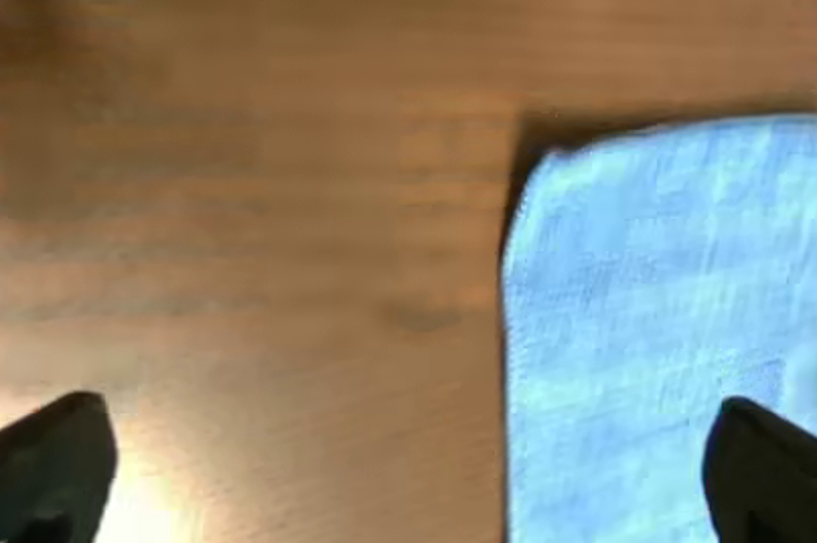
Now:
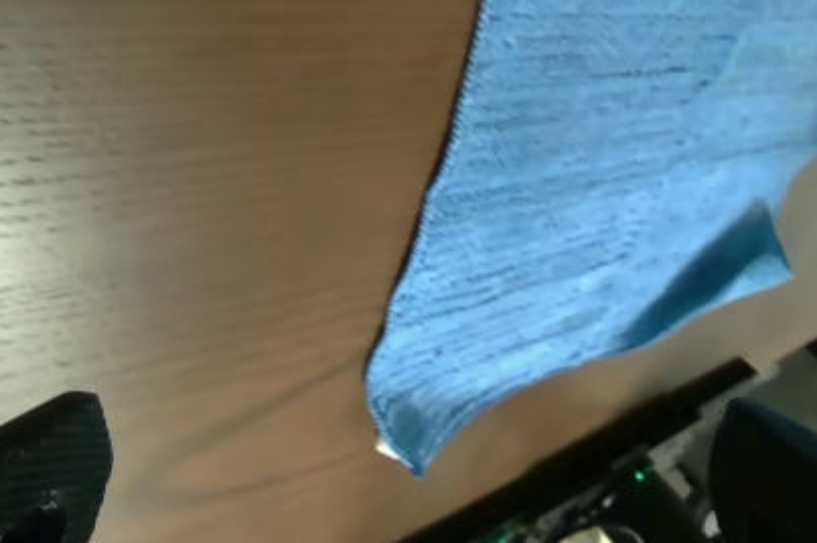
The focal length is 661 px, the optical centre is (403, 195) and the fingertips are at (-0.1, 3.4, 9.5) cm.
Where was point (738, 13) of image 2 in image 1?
[776, 340]
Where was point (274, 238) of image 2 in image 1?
out of view
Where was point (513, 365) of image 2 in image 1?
out of view
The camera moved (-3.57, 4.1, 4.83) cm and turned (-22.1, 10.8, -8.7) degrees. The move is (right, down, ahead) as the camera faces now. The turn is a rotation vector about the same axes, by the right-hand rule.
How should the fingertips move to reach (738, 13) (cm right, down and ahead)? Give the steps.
Match in image 1: (776, 340)
Lens distortion: small
Corrected for the turn = (776, 340) rotated by (22.1, -10.8, 8.7) degrees = (615, 121)
Parallax in x = 615 − 738 = -123 px
Pixels from centre = 615 − 403 = 212 px
Depth = (focal length × move right − pixels from centre × move ahead) / parallax = (661 × (-3.57) − 212 × 4.83) / (-123) = (-2359.77 − 1023.96) / (-123) = -3383.73 / (-123) = 27.5 cm
Right of the camera ≈ 14.1 cm
Down from the camera ≈ -7.7 cm
From the fingertips = (right, down, depth) − fingertips = (14.1, -7.7, 27.5) − (-0.1, 3.4, 9.5) = (14.2, -11.1, 18.0) cm
Is that point where the fingertips would close? no
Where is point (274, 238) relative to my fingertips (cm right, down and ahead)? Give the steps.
Match in image 1: out of view, so can't triangulate
Depth ≈ 19.9 cm
Right of the camera = (x − centre x) × depth / focal length = (274 − 403) × 19.9 / 661 = -3.9 cm
Down from the camera = (y − centre y) × depth / focal length = (238 − 195) × 19.9 / 661 = 1.3 cm
From the fingertips = (right, down, depth) − fingertips = (-3.9, 1.3, 19.9) − (-0.1, 3.4, 9.5) = (-3.8, -2.1, 10.4) cm
Is that point where the fingertips would close? no
